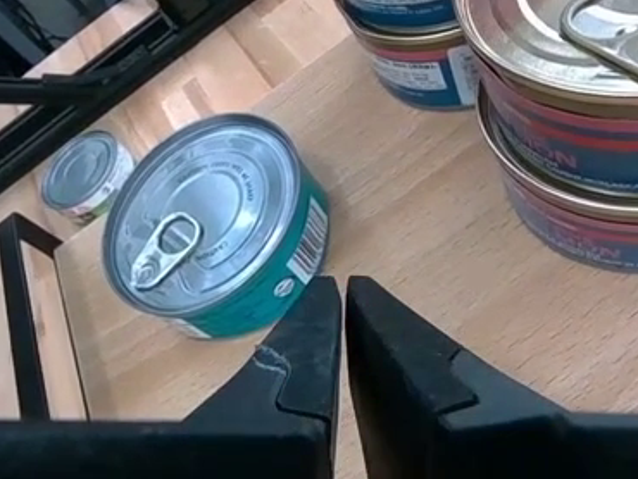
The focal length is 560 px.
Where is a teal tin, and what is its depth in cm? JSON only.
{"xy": [214, 248], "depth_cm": 20.0}
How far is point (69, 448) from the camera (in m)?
0.033
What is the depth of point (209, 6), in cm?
58.6
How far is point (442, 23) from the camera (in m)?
0.180
